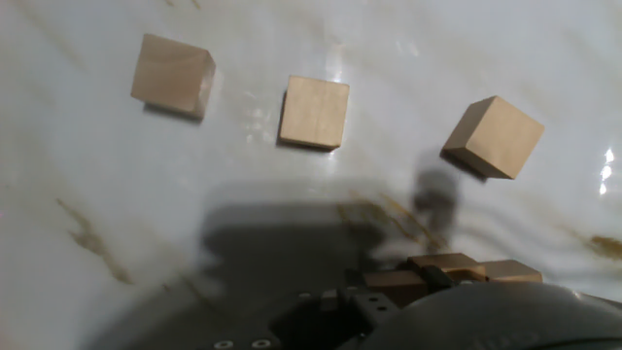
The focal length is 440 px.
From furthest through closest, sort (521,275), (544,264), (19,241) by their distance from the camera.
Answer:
(544,264), (19,241), (521,275)

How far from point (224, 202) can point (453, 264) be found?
12.0cm

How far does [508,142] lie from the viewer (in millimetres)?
215

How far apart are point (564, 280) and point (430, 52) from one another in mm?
149

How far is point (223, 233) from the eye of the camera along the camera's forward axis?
23.4 centimetres

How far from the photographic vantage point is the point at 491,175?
0.766 ft

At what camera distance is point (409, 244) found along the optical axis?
0.242 meters

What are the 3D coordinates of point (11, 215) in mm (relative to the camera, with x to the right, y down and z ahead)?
(-157, 20, 226)

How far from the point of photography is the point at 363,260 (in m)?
0.241

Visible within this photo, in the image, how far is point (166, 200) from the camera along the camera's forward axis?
0.232 metres

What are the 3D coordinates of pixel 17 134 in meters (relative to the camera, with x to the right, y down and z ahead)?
(-0.153, -0.021, 0.225)

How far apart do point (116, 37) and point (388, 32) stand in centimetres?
14.3

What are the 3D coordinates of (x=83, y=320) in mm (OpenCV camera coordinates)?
(-122, 75, 229)

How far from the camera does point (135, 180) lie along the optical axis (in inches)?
9.06

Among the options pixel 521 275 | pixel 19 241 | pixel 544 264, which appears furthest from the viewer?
pixel 544 264

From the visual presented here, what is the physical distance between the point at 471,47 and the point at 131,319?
0.234m

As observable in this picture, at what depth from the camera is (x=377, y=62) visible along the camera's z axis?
239 millimetres

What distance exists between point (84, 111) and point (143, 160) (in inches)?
1.53

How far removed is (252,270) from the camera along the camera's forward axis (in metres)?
0.236

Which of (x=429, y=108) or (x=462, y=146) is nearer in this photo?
(x=462, y=146)

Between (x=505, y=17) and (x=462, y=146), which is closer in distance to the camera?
(x=462, y=146)
